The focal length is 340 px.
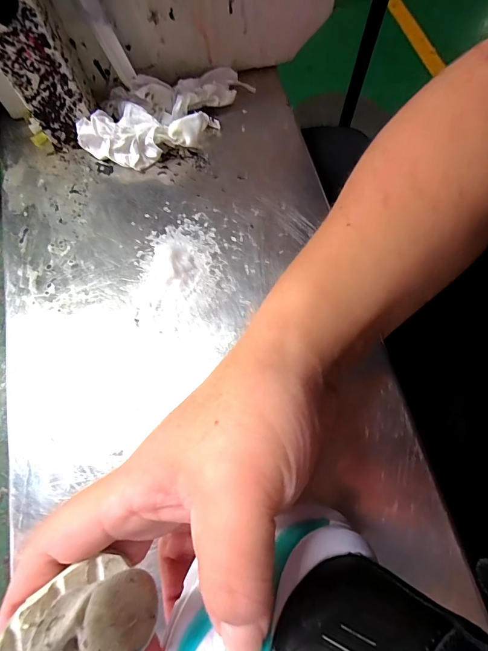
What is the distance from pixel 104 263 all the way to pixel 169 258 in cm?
5.1

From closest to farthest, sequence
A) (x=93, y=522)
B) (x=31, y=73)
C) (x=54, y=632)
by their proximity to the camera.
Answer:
(x=54, y=632) → (x=93, y=522) → (x=31, y=73)

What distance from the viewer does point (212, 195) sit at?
0.252 m

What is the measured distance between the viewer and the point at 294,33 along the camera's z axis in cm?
27.1

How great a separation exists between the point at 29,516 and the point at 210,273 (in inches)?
6.96

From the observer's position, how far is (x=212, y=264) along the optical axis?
0.234m

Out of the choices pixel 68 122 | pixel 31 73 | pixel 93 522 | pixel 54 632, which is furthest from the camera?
pixel 68 122

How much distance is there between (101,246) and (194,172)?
8.9 cm

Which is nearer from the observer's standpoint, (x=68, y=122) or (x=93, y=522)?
(x=93, y=522)

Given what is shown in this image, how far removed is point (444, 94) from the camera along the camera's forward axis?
0.164 metres

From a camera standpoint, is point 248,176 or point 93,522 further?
point 248,176

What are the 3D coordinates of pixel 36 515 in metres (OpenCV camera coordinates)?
(-0.115, 0.106, 0.189)

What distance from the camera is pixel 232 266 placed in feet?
0.764

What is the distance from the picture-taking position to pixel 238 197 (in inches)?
9.82

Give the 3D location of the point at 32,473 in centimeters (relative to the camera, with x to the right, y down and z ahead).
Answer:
(-12.2, 8.5, 19.6)

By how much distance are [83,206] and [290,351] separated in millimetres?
214

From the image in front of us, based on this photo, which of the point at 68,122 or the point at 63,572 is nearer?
the point at 63,572

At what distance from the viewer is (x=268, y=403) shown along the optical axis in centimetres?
10.4

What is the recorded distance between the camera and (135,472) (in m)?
0.112

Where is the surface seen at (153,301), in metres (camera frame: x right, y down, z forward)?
(-0.060, -0.016, 0.225)

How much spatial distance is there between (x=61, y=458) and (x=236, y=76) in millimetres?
313

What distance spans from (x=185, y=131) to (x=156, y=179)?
0.041 meters

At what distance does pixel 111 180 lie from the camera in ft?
0.858
